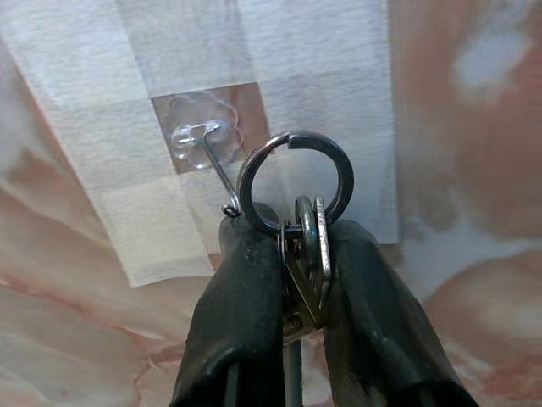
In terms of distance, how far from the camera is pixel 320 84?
87 mm

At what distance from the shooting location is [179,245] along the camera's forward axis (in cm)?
11.8

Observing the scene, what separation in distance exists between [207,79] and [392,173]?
0.187 feet

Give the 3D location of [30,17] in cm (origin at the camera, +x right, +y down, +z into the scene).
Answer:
(-5.8, -4.4, 8.1)

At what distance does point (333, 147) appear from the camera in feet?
0.289

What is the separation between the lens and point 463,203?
103 millimetres

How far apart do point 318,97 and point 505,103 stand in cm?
4.7

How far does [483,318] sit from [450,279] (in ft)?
0.089

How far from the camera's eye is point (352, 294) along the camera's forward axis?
0.213 feet

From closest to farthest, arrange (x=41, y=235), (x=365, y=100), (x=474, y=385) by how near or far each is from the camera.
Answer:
(x=365, y=100) → (x=41, y=235) → (x=474, y=385)

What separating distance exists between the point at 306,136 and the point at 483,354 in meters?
0.127

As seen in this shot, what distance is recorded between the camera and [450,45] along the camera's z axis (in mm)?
80

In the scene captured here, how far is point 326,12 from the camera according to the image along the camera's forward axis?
0.078 metres

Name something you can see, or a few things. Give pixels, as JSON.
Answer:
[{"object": "clear hook", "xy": [207, 148]}, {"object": "key ring", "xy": [295, 181]}]

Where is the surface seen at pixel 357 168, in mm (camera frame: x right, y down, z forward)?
(24, -10, 97)

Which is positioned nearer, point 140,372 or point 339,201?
point 339,201

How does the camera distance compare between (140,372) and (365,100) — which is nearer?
(365,100)

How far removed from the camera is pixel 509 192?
0.101 meters
